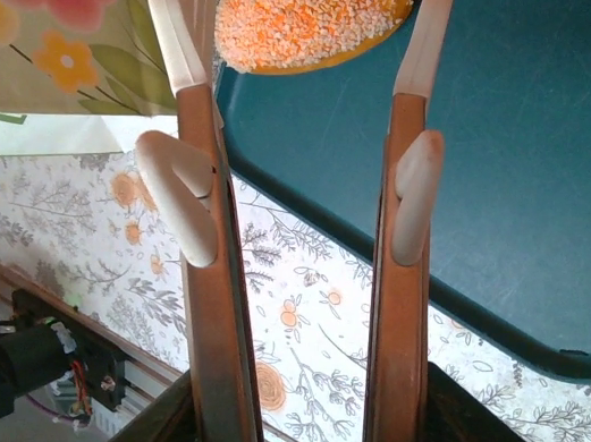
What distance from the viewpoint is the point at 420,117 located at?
0.09m

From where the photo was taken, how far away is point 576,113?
0.19m

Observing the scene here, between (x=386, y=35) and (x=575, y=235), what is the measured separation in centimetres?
12.6

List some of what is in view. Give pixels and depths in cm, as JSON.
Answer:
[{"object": "seeded roll", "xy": [312, 13], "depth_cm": 19.4}]

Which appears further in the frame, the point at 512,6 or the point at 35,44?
the point at 35,44

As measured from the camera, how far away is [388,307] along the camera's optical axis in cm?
7.6

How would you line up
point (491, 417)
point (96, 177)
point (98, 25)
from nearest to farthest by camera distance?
point (491, 417) < point (98, 25) < point (96, 177)

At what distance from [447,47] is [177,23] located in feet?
0.52

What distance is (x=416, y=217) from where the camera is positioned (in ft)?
0.25

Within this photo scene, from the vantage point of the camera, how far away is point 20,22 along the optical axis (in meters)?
0.21

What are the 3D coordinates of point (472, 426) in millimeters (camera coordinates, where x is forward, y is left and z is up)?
(63, -26, -30)

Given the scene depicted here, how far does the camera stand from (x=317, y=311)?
0.29 metres

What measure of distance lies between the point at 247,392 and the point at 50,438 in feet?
2.06

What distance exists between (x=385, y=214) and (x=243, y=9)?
167 mm

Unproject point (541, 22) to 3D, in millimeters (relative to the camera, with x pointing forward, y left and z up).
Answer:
(187, -104, 84)

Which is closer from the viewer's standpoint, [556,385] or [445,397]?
[445,397]

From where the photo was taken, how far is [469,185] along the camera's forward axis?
21.5 centimetres

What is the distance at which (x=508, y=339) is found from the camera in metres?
0.21
